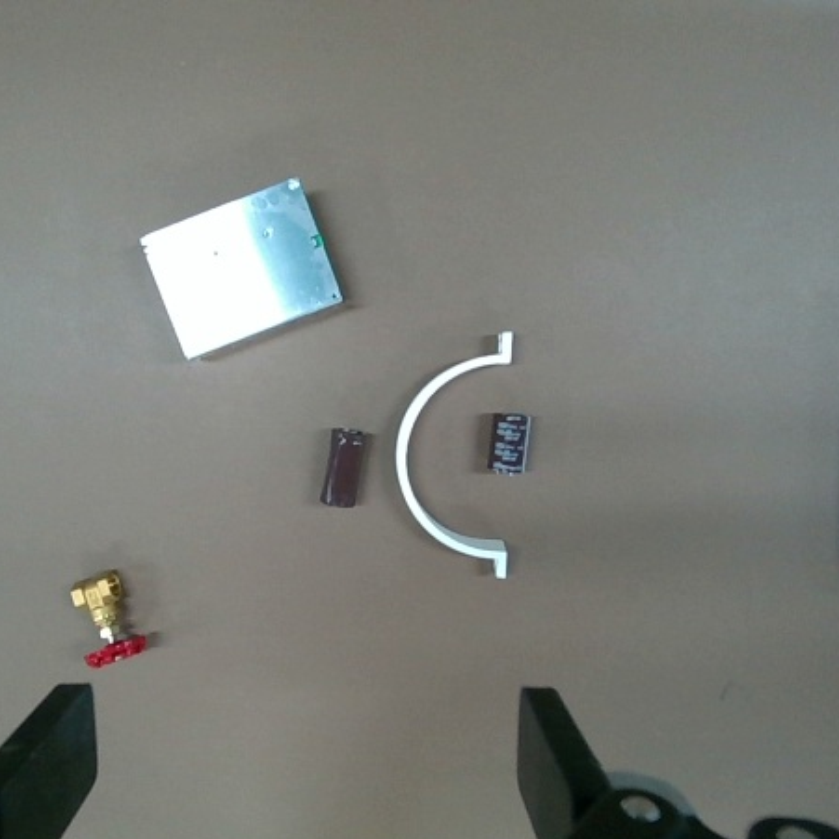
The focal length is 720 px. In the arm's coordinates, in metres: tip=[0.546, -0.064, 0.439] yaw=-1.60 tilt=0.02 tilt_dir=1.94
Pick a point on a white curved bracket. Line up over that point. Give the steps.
White curved bracket: at (492, 549)
Going straight down, the gripper lands at: (350, 480)
Error right in the picture ≈ 0.116 m
Error up in the picture ≈ -0.059 m
Picture right, in the arm's axes = (cos(yaw), sin(yaw)) = (cos(-1.60), sin(-1.60)) = (-0.029, -1.000)
Picture up, in the arm's axes = (-sin(yaw), cos(yaw)) = (1.000, -0.029)
Move = error right × picture right + error up × picture up = 0.116 × (-0.029, -1.000) + (-0.059) × (1.000, -0.029) = (-0.062, -0.114) m
New position = tip + move = (0.546, -0.064) + (-0.062, -0.114) = (0.484, -0.178) m
Length of the move = √((-0.062)² + (-0.114)²) = 0.130 m
Lined up before moving (within 0.02 m)? 0.130 ≥ 0.02, so no
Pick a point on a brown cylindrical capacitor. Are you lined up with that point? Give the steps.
Brown cylindrical capacitor: at (348, 445)
Going straight down, the gripper lands at: (350, 480)
Error right in the picture ≈ 0.000 m
Error up in the picture ≈ 0.029 m
Picture right, in the arm's axes = (cos(yaw), sin(yaw)) = (cos(-1.60), sin(-1.60)) = (-0.029, -1.000)
Picture up, in the arm's axes = (-sin(yaw), cos(yaw)) = (1.000, -0.029)
Move = error right × picture right + error up × picture up = 0.000 × (-0.029, -1.000) + 0.029 × (1.000, -0.029) = (0.029, -0.001) m
New position = tip + move = (0.546, -0.064) + (0.029, -0.001) = (0.575, -0.065) m
Length of the move = √(0.029² + (-0.001)²) = 0.029 m
Lined up (within 0.02 m)? 0.029 ≥ 0.02, so no
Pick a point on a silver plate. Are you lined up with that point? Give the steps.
Silver plate: at (240, 268)
Going straight down, the gripper lands at: (350, 480)
Error right in the picture ≈ -0.079 m
Error up in the picture ≈ 0.168 m
Picture right, in the arm's axes = (cos(yaw), sin(yaw)) = (cos(-1.60), sin(-1.60)) = (-0.029, -1.000)
Picture up, in the arm's axes = (-sin(yaw), cos(yaw)) = (1.000, -0.029)
Move = error right × picture right + error up × picture up = -0.079 × (-0.029, -1.000) + 0.168 × (1.000, -0.029) = (0.170, 0.074) m
New position = tip + move = (0.546, -0.064) + (0.170, 0.074) = (0.716, 0.010) m
Length of the move = √(0.170² + 0.074²) = 0.185 m
Lined up (within 0.02 m)? 0.185 ≥ 0.02, so no
